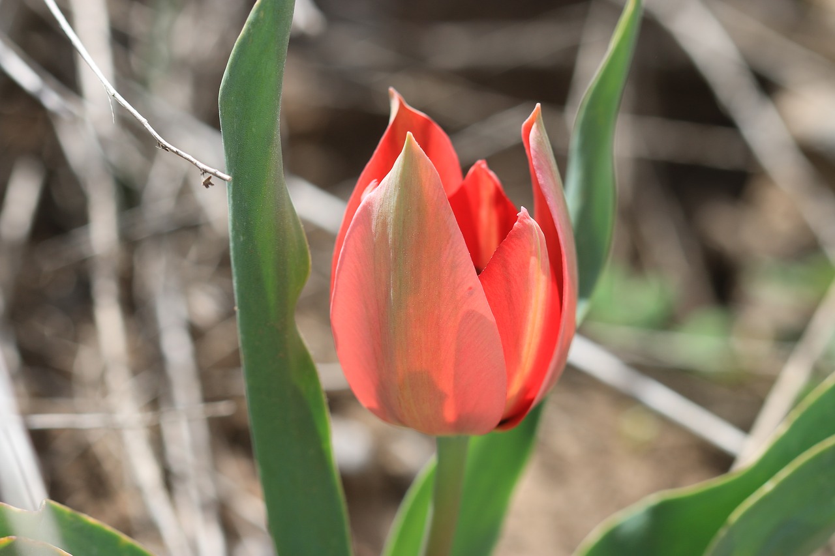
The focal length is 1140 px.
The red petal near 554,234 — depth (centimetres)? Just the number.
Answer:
17.6
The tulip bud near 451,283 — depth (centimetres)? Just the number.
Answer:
16.2
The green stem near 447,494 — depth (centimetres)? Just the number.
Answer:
19.2
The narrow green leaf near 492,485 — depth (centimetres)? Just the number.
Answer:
21.5
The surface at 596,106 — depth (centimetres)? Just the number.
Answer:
20.0
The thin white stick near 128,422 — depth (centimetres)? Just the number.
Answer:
26.5
